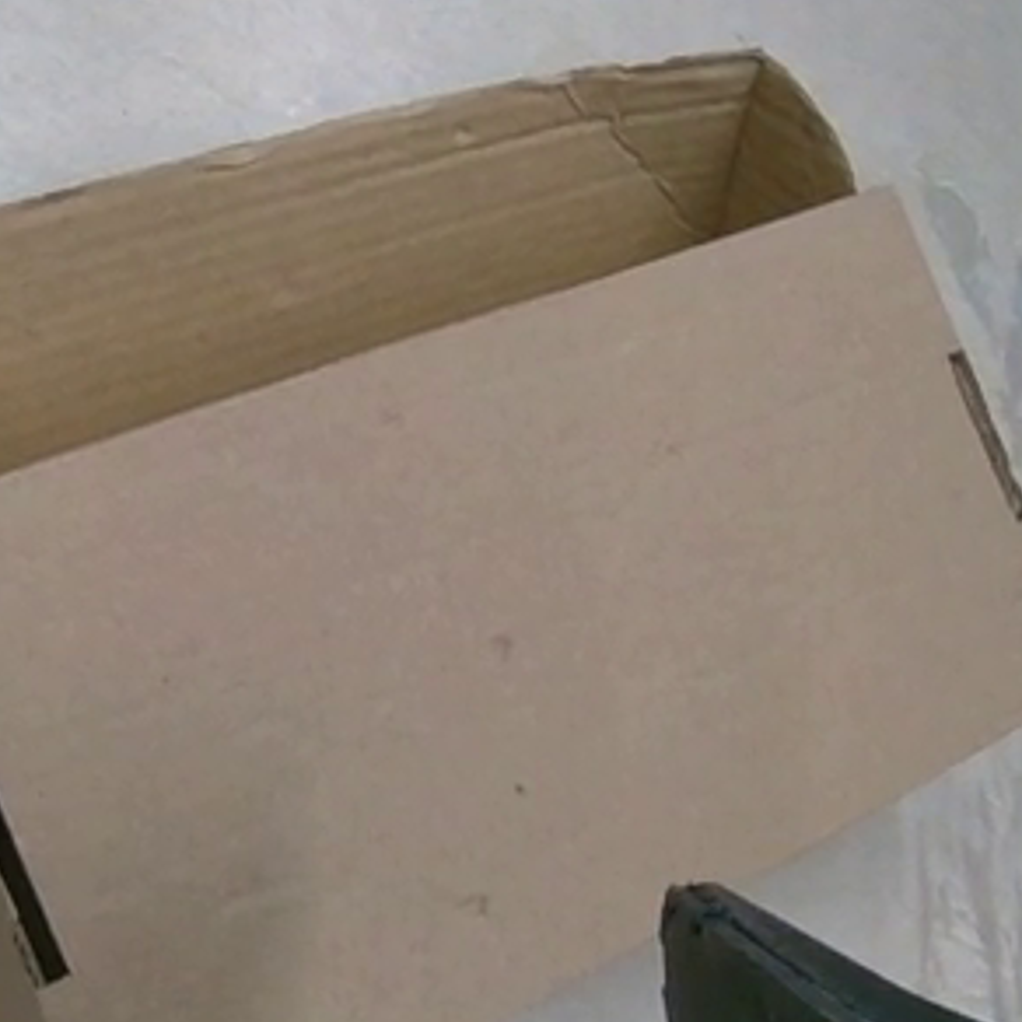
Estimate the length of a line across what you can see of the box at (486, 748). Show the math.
Physical span ≈ 9.0 cm
Edge pixels: (327, 364), (580, 975)
Apparent span = √((580 − 327)² + (975 − 364)²) = 661 px
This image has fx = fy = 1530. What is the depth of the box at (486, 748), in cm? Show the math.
Distance = focal length × physical span / apparent span = 1530 × 9.0 / 661 = 20.8 cm
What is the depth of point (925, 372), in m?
0.25
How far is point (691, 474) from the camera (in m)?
0.23
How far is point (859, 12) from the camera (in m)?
0.33
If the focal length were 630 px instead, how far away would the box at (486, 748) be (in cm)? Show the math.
Distance = focal length × physical span / apparent span = 630 × 9.0 / 661 = 8.6 cm
